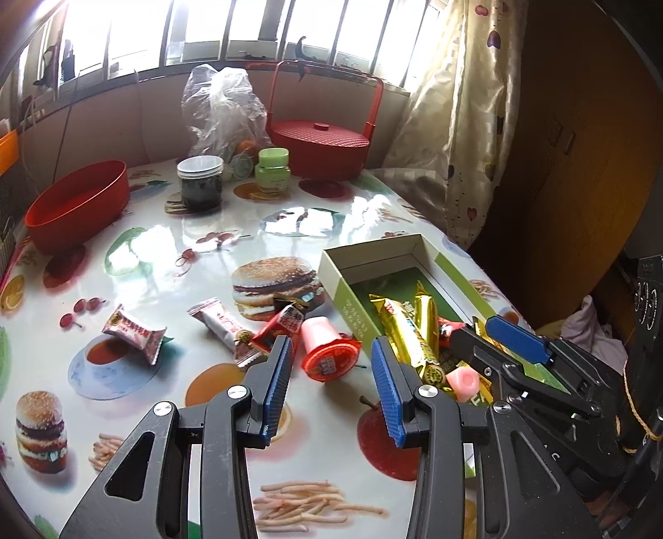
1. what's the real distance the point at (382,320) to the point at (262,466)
approx 16.7 cm
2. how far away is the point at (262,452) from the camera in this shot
It's roughly 14.5 cm from the lens.
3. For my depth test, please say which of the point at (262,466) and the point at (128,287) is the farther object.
The point at (128,287) is deeper.
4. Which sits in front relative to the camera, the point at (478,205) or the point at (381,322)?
The point at (381,322) is closer to the camera.
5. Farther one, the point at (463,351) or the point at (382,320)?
It's the point at (382,320).
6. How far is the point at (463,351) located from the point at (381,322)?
Roughly 10.6 cm in a straight line.
